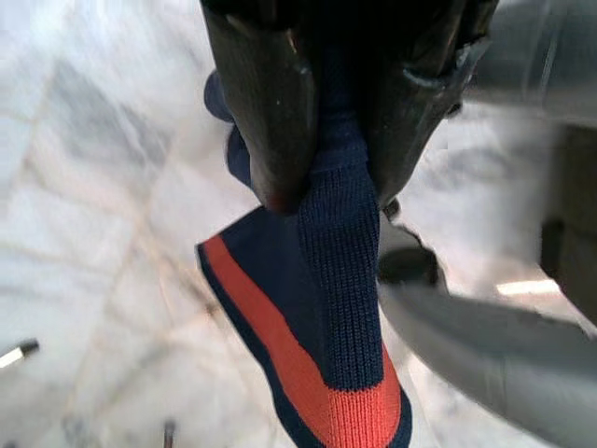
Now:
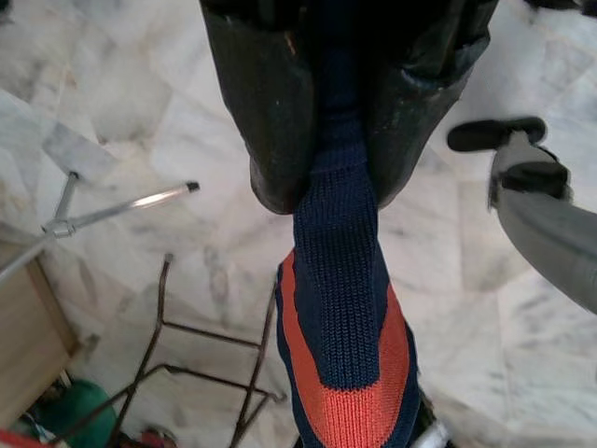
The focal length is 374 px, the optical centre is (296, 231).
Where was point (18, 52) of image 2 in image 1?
out of view
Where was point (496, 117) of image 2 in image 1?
hidden
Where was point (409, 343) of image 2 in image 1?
on the gripper
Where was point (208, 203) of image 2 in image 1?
[54, 364]
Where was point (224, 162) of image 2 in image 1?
[66, 309]
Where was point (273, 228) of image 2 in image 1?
[149, 370]
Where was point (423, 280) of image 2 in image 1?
hidden
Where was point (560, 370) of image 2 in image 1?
[484, 424]
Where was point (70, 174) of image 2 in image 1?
out of view
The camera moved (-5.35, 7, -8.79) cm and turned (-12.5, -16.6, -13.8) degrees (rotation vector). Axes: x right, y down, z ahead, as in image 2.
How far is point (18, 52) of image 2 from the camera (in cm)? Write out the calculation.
In image 1: out of view, so can't triangulate
Estimated depth: about 100.7 cm
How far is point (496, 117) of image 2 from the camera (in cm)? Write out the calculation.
In image 1: hidden, so can't triangulate
Estimated depth: about 76.4 cm
